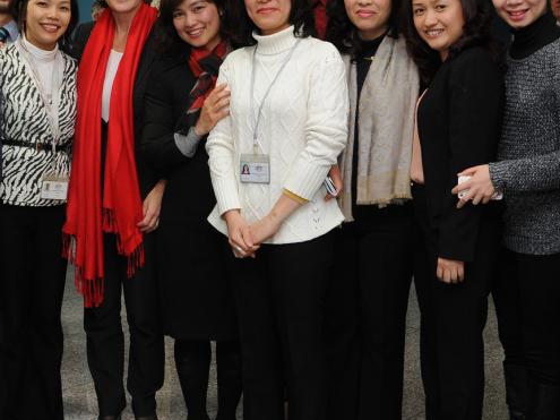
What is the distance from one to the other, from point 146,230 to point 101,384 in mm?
594

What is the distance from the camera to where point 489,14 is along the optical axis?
2.57 meters

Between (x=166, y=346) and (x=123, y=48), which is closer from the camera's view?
(x=123, y=48)

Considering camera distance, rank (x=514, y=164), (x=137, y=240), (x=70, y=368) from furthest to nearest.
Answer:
(x=70, y=368) > (x=137, y=240) > (x=514, y=164)

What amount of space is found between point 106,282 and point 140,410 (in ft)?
1.57

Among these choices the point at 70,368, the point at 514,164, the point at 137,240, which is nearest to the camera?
the point at 514,164

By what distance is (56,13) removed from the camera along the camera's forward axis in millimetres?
2755

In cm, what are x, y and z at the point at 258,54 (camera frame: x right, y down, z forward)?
(-7, -46, 263)

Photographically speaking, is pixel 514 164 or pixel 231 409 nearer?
pixel 514 164

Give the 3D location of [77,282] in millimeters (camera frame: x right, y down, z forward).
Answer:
(-688, 245, 2987)

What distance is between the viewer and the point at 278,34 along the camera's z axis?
259 centimetres

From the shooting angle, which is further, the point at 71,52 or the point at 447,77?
the point at 71,52

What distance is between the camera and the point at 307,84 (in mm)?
2537

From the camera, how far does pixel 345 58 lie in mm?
2724

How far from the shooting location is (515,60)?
2525 mm

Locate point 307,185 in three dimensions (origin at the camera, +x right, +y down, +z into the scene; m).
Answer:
(0.07, -0.07, 2.49)

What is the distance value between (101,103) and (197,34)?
1.28ft

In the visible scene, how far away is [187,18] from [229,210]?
0.64 m

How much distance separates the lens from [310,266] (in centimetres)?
257

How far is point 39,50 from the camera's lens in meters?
2.82

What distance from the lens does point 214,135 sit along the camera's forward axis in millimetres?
2678

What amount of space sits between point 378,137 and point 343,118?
0.15 metres

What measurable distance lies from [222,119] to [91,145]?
1.60 feet
